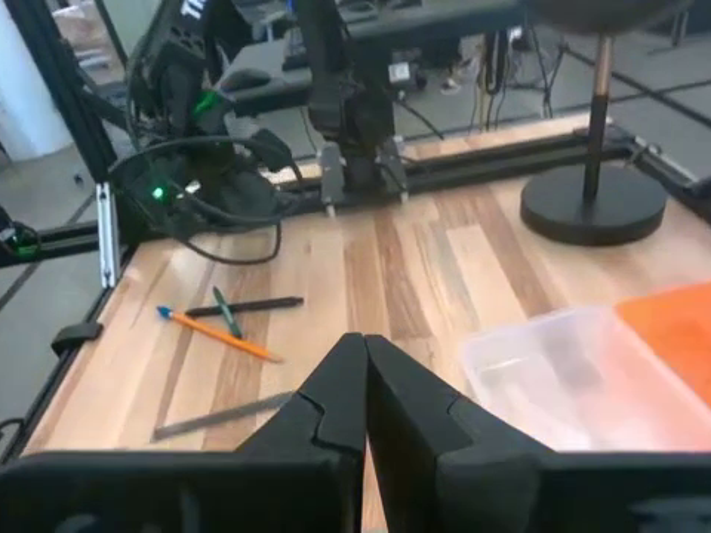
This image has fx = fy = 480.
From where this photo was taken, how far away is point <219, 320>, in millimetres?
around 543 millimetres
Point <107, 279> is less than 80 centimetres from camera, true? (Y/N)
Y
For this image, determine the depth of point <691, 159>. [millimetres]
around 2383 millimetres
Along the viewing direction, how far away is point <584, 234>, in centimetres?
around 54.7 centimetres
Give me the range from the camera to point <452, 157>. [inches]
around 29.5 inches
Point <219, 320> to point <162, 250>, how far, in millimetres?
around 223 millimetres
